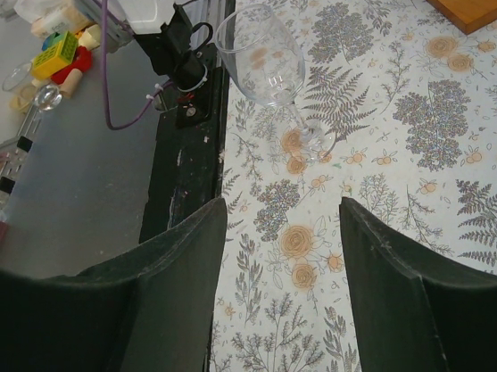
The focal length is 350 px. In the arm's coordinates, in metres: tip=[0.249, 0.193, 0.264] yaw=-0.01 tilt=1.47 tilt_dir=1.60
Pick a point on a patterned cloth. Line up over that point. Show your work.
Patterned cloth: pixel (451, 121)
Going straight down, the gripper lands at: (378, 314)
Error right in the image ≈ 0.115 m
Error up in the image ≈ 0.205 m
Image right, in the arm's axes = (cos(yaw), sin(yaw)) = (cos(-0.01), sin(-0.01)) = (1.000, -0.010)
Image up, in the arm's axes = (-sin(yaw), cos(yaw)) = (0.010, 1.000)
Move = error right × image right + error up × image up = 0.115 × (1.000, -0.010) + 0.205 × (0.010, 1.000) = (0.117, 0.204) m
Target = tip + move = (0.249, 0.193) + (0.117, 0.204) = (0.366, 0.397) m
Distance to move = √(0.117² + 0.204²) = 0.235 m
Lined up to begin with (within 0.02 m)? 0.235 ≥ 0.02, so no
